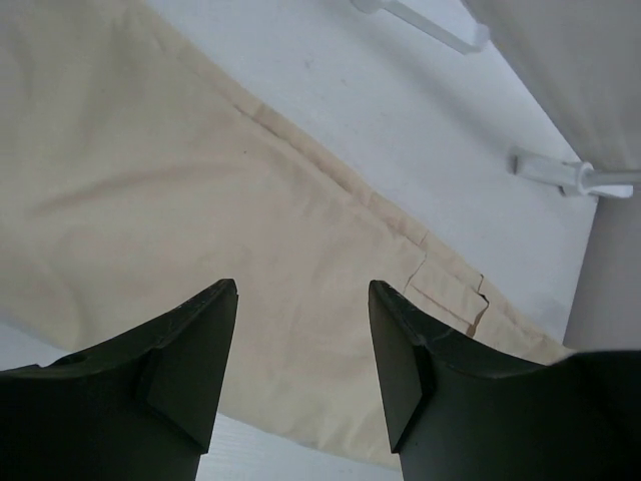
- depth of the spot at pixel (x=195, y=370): 10.0 cm.
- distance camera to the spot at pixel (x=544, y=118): 62.5 cm.
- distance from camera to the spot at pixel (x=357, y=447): 43.9 cm.
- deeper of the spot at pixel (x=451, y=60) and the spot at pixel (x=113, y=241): The spot at pixel (x=451, y=60).
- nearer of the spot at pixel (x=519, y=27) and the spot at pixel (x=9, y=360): The spot at pixel (x=9, y=360).
